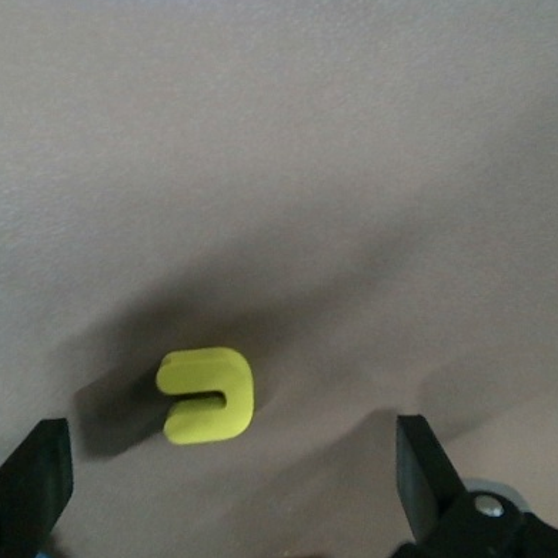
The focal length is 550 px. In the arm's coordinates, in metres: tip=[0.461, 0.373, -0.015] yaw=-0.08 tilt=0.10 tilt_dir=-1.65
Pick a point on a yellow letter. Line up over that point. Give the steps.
Yellow letter: pixel (207, 396)
Where the gripper would land: (235, 424)
Gap right in the image ≈ -0.006 m
Gap up in the image ≈ 0.017 m
Image right, in the arm's axes = (cos(yaw), sin(yaw)) = (cos(-0.08), sin(-0.08)) = (0.997, -0.080)
Image up, in the arm's axes = (-sin(yaw), cos(yaw)) = (0.080, 0.997)
Move = gap right × image right + gap up × image up = -0.006 × (0.997, -0.080) + 0.017 × (0.080, 0.997) = (-0.005, 0.017) m
New position = tip + move = (0.461, 0.373) + (-0.005, 0.017) = (0.456, 0.390) m
Length of the move = √((-0.005)² + 0.017²) = 0.018 m
Lined up before moving (within 0.02 m)? 0.018 < 0.02, so yes
